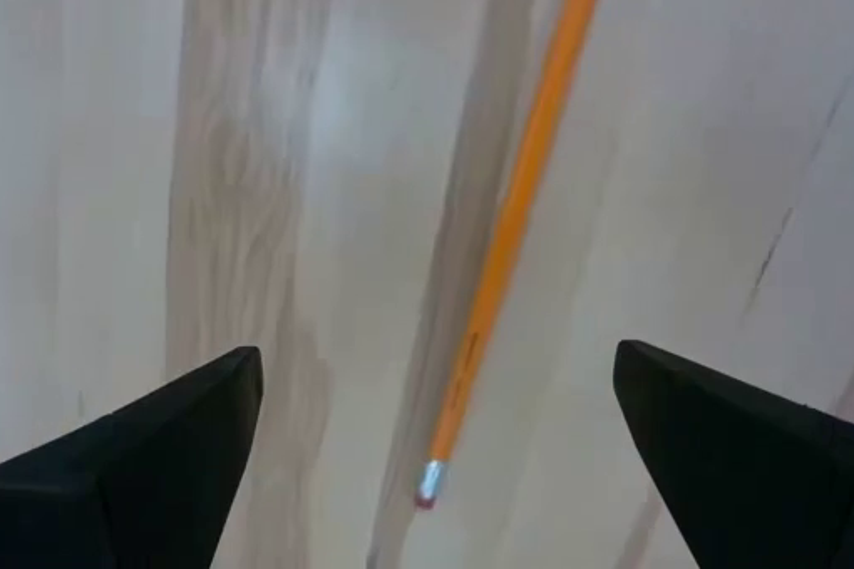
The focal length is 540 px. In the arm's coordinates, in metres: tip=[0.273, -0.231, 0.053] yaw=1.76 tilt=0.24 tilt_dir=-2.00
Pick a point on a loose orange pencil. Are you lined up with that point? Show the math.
Loose orange pencil: at (506, 236)
Where the gripper would land: (457, 294)
Error right in the image ≈ 0.015 m
Error up in the image ≈ 0.019 m
Image right, in the arm's axes = (cos(yaw), sin(yaw)) = (cos(1.76), sin(1.76)) = (-0.188, 0.982)
Image up, in the arm's axes = (-sin(yaw), cos(yaw)) = (-0.982, -0.188)
Move = error right * image right + error up * image up = 0.015 * (-0.188, 0.982) + 0.019 * (-0.982, -0.188) = (-0.021, 0.011) m
Target = tip + move = (0.273, -0.231) + (-0.021, 0.011) = (0.252, -0.220) m
Distance to move = sqrt((-0.021)^2 + 0.011^2) = 0.024 m
Lined up (within 0.02 m)? 0.024 >= 0.02, so no
